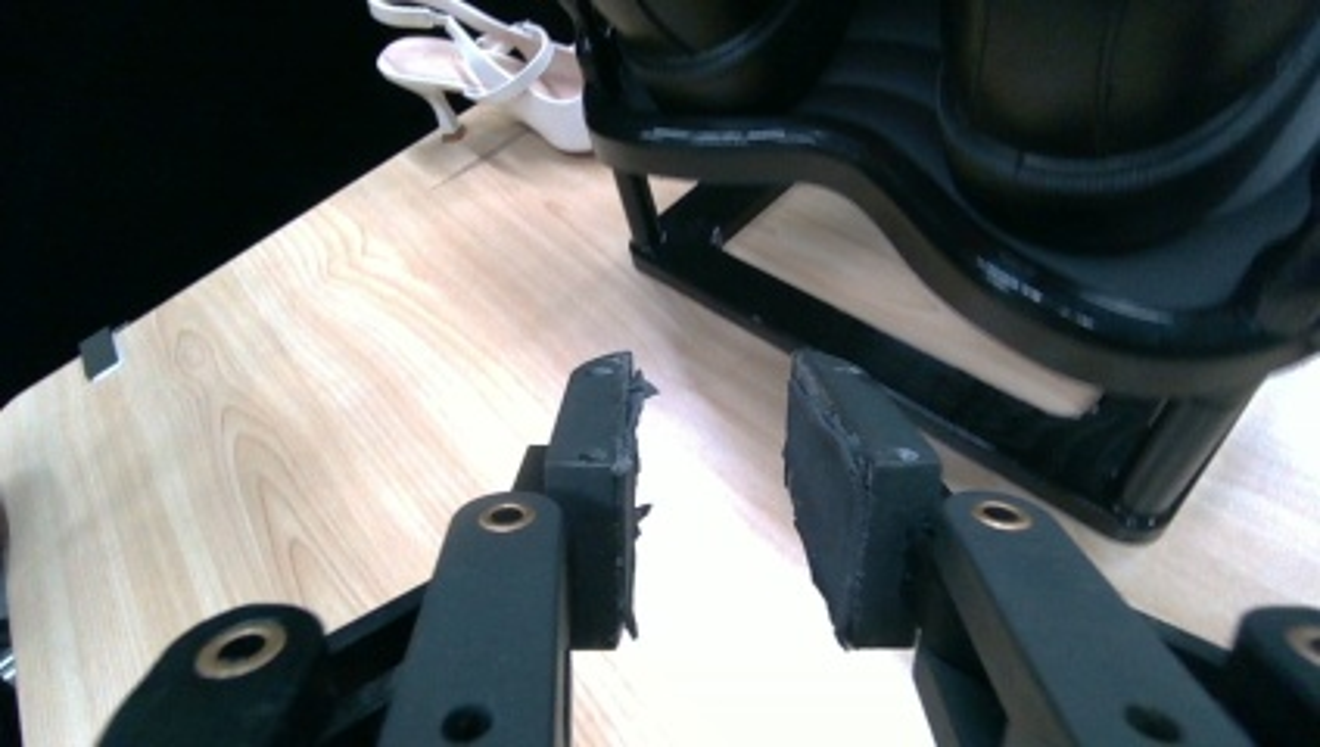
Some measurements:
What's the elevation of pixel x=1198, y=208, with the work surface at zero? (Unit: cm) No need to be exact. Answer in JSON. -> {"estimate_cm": 12}
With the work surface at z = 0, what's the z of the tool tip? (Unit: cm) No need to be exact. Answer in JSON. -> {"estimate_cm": 15}
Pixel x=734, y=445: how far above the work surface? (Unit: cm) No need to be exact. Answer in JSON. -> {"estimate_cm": 0}
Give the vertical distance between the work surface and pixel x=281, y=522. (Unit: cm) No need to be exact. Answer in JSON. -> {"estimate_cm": 0}
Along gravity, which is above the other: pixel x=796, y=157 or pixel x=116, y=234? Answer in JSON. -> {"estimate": "pixel x=796, y=157"}
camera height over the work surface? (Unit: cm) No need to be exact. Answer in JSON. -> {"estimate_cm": 25}
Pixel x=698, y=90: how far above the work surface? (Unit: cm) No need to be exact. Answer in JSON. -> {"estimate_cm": 12}
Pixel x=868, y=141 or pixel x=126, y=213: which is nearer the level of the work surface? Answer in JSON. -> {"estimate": "pixel x=126, y=213"}
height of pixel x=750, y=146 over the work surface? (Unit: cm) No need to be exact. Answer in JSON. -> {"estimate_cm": 11}
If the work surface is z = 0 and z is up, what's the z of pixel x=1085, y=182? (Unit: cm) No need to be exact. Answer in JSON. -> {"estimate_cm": 13}
